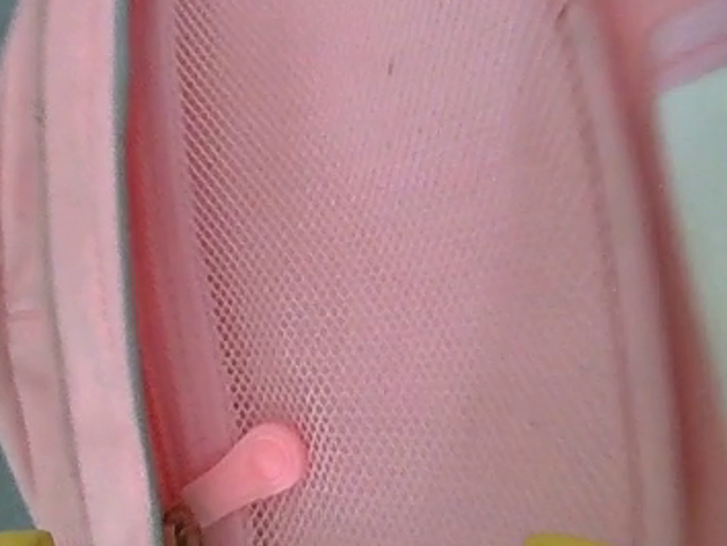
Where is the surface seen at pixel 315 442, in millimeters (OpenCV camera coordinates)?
(-10, 33, 156)

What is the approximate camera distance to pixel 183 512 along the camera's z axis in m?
0.170

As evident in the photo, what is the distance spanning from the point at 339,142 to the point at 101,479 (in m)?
0.096

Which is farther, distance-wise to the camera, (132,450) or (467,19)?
(132,450)

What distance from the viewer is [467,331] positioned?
14.0 cm

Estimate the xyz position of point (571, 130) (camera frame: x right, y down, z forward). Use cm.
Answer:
(3.3, -2.3, 13.1)

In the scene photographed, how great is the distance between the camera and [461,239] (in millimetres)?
142

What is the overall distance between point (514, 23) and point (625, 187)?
0.114 feet

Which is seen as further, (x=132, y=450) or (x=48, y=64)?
(x=48, y=64)

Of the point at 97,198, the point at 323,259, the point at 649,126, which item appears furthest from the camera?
the point at 97,198

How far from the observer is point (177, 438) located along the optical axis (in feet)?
0.562

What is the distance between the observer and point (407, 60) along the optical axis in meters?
0.150

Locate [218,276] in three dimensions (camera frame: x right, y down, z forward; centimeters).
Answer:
(-3.1, 0.1, 16.9)

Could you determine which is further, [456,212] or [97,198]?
[97,198]

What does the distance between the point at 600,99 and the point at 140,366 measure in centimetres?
11.0

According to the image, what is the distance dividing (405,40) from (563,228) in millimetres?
48

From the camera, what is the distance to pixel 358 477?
15.0cm

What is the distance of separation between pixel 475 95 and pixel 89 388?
0.363 ft

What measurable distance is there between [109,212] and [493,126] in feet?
0.297

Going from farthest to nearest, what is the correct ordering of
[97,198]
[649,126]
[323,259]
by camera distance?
[97,198] → [323,259] → [649,126]

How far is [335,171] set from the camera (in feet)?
0.517

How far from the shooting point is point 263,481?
16.0 cm

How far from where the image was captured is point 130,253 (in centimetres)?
17.2
